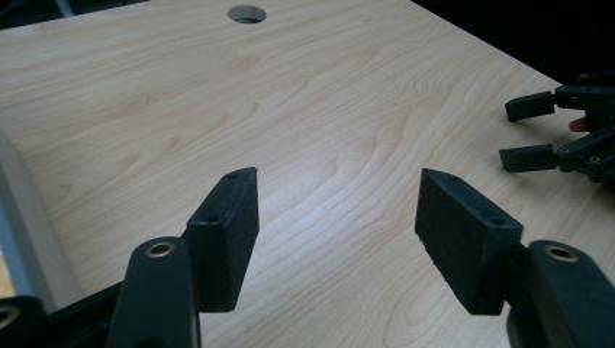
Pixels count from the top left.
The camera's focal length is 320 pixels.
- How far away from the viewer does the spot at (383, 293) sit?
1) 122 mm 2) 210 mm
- 2)
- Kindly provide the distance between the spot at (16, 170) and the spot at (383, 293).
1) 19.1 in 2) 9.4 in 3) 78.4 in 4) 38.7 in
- 2)
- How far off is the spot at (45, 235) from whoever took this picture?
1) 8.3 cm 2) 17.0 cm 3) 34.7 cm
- 2)
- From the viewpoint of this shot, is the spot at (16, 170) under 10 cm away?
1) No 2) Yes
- 1)
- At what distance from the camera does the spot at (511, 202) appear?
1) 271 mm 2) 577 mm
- 1)
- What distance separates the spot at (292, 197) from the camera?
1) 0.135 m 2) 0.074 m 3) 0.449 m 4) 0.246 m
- 4)
